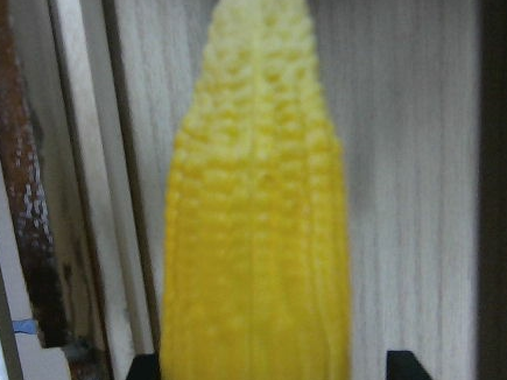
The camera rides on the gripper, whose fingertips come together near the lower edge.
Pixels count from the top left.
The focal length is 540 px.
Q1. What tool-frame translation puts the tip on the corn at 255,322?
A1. 0.5 cm to the left, 2.1 cm up, 1.0 cm back

